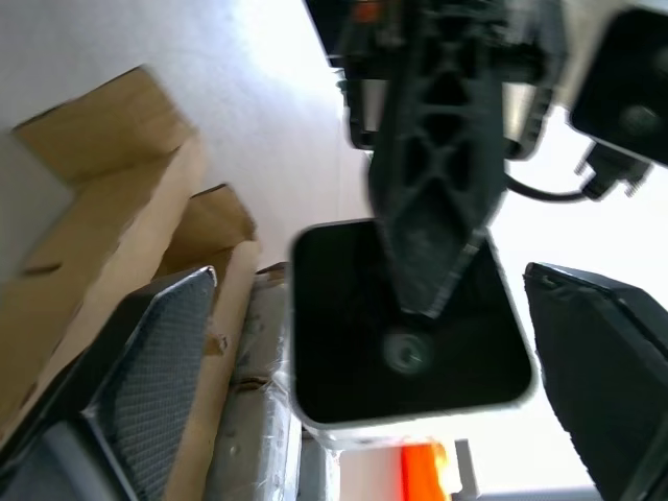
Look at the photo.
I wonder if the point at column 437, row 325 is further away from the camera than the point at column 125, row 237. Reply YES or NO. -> NO.
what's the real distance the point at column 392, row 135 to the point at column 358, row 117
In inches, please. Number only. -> 1.4
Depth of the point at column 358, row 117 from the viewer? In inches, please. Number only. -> 4.5
